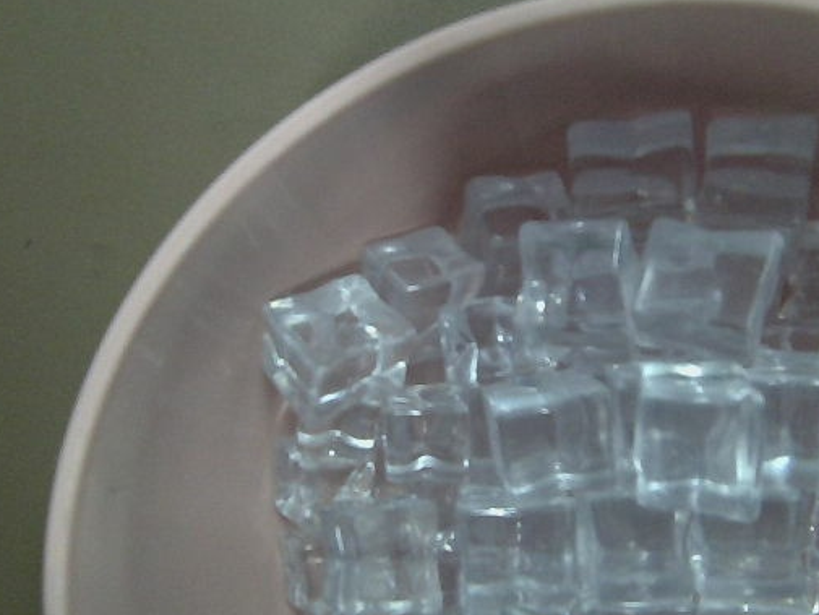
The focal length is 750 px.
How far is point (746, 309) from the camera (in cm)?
14.6
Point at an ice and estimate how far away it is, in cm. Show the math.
Pixel: (709, 284)
Edge pixels: (641, 281), (772, 298)
Span in pixels = √((772 − 641)² + (298 − 281)²) = 132 px
Actual span ≈ 2.6 cm
Distance = focal length × actual span / span in pixels = 750 × 2.6 / 132 = 14.8 cm
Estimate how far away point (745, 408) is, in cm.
14.7
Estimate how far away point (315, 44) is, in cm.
20.1
